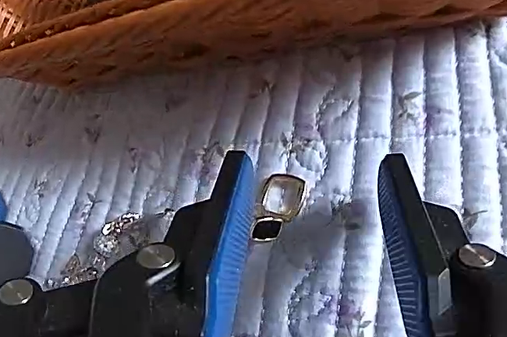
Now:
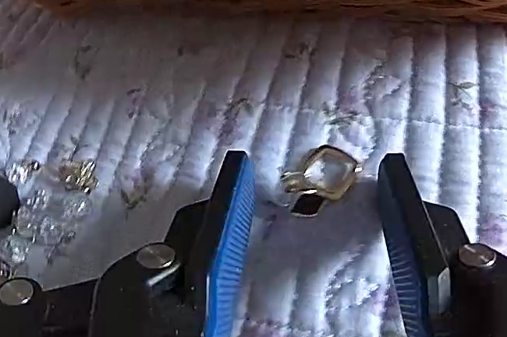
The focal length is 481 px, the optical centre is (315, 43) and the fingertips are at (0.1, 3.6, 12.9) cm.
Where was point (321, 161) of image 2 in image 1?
[278, 188]
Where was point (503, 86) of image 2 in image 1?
[449, 90]
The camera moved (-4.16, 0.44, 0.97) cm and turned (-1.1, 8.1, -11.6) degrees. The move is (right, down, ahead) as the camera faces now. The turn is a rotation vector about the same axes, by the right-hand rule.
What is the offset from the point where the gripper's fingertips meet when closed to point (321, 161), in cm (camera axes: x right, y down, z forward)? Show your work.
In image 1: (278, 188)
Lens distortion: small
Corrected for the turn = (278, 188) rotated by (1.1, -8.1, 11.6) degrees = (181, 164)
Disparity in x = 181 - 321 = -140 px
Pixels from centre = 181 - 315 = -134 px
Depth = (focal length * move right - pixels from centre * move ahead) / disparity = (481 * (-4.16) - (-134) * 0.97) / (-140) = (-2000.96 - (-129.98)) / (-140) = -1870.98 / (-140) = 13.4 cm
Right of the camera = (x - centre x) * depth / focal length = (321 - 315) * 13.4 / 481 = 0.2 cm
Down from the camera = (y - centre y) * depth / focal length = (161 - 43) * 13.4 / 481 = 3.3 cm
Offset = (right, down, depth) - fingertips = (0.2, 3.3, 13.4) - (0.1, 3.6, 12.9) = (0.1, -0.3, 0.5) cm
Between the fingers? maybe
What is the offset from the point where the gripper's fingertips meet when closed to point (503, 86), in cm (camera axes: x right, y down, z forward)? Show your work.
In image 1: (449, 90)
Lens distortion: noticeable, but triangulation still works here
Corrected for the turn = (449, 90) rotated by (1.1, -8.1, 11.6) degrees = (368, 98)
Disparity in x = 368 - 503 = -135 px
Pixels from centre = 368 - 315 = 53 px
Depth = (focal length * move right - pixels from centre * move ahead) / disparity = (481 * (-4.16) - 53 * 0.97) / (-135) = (-2000.96 - 51.41) / (-135) = -2052.37 / (-135) = 15.2 cm
Right of the camera ≈ 6.3 cm
Down from the camera ≈ 1.4 cm
Offset = (right, down, depth) - fingertips = (6.3, 1.4, 15.2) - (0.1, 3.6, 12.9) = (6.2, -2.2, 2.3) cm
Between the fingers? no
